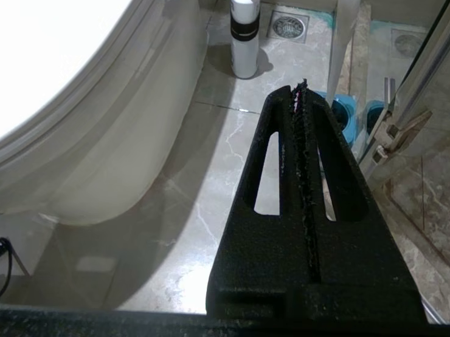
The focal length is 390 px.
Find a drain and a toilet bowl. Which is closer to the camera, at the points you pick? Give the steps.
Drain: at (287, 26), depth ≈ 98.6 cm
Toilet bowl: at (36, 44), depth ≈ 37.0 cm
Comparison: 37.0 < 98.6
Answer: toilet bowl
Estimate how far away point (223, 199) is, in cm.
74.3
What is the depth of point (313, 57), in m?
0.938
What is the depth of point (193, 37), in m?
0.847
